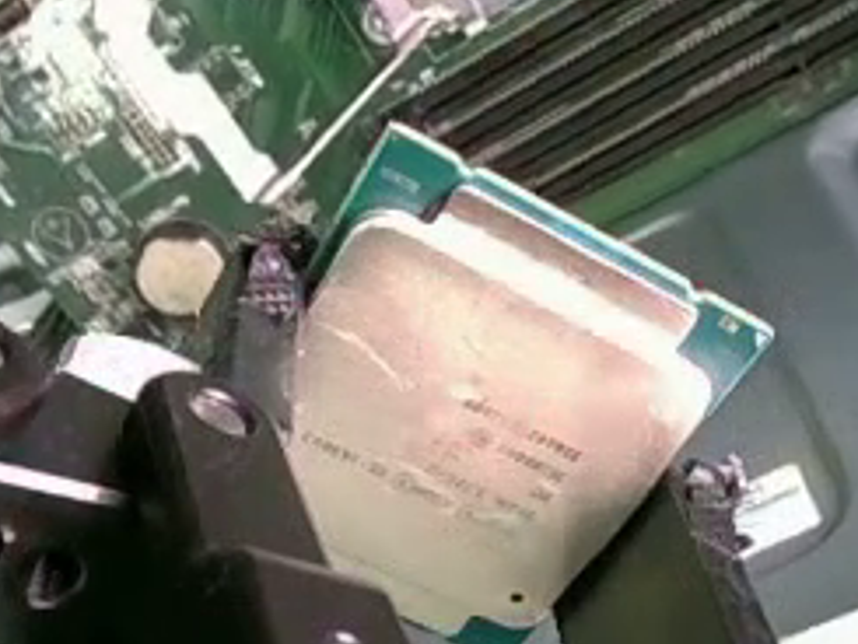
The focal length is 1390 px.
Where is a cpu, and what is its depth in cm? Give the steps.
Location: (520, 432)
Opposite edges: (301, 311), (638, 499)
Apparent size = sqrt((638 - 301)^2 + (499 - 311)^2) = 386 px
True size ≈ 4.3 cm
Depth = focal length * true size / apparent size = 1390 * 4.3 / 386 = 15.5 cm
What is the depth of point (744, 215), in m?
0.28
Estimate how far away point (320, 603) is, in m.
0.09
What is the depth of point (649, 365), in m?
0.15
